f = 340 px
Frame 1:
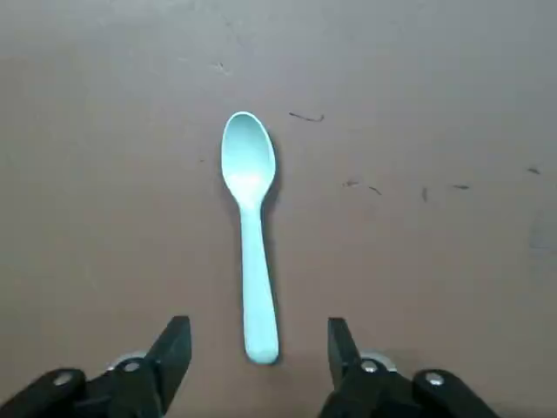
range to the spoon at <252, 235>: 21.0 centimeters
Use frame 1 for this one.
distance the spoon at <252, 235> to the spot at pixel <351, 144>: 8.1 centimeters
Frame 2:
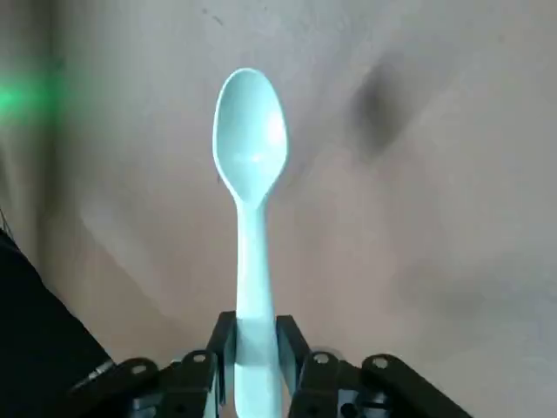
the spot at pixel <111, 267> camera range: 42.4 centimeters
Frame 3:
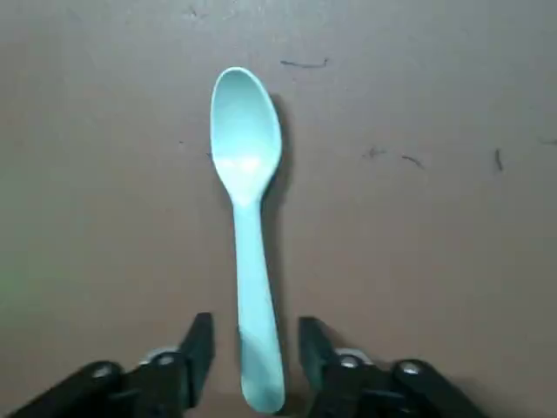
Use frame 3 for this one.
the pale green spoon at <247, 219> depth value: 14.3 centimeters
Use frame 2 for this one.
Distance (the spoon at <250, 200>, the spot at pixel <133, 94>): 18.5 centimeters
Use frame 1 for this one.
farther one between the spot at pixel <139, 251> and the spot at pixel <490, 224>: the spot at pixel <139, 251>
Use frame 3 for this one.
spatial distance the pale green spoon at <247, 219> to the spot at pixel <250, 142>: 3.3 centimeters
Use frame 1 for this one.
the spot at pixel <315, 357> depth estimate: 21.8 centimeters
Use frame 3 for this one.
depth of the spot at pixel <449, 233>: 12.4 centimeters
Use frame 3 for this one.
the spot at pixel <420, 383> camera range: 9.5 centimeters
